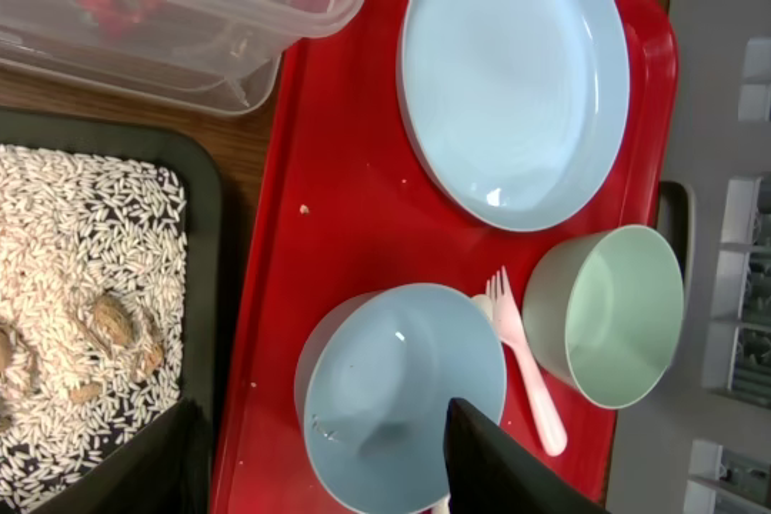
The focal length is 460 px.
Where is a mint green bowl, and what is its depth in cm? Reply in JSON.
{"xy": [604, 306], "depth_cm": 34.6}
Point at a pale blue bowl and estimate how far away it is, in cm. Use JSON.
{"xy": [401, 354], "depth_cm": 27.4}
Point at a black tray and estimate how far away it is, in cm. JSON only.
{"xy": [150, 479], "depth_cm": 6.7}
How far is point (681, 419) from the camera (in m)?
0.338
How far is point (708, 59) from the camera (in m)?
0.334
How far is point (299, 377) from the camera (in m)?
0.246
